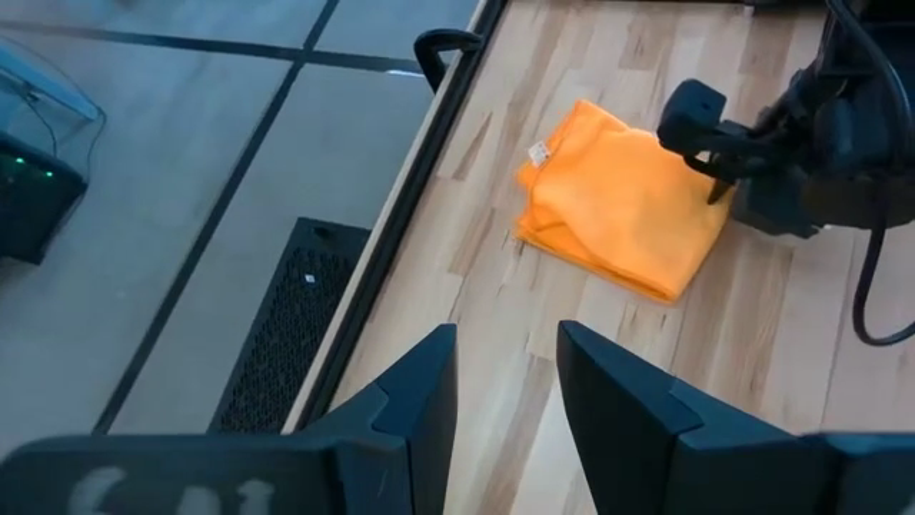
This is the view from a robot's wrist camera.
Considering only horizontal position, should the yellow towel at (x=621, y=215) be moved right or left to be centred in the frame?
Left
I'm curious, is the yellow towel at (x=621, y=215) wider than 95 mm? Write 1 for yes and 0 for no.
1
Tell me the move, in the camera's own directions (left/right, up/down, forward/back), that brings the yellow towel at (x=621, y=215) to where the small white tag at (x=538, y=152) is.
Left 76 mm; up 81 mm; forward 65 mm
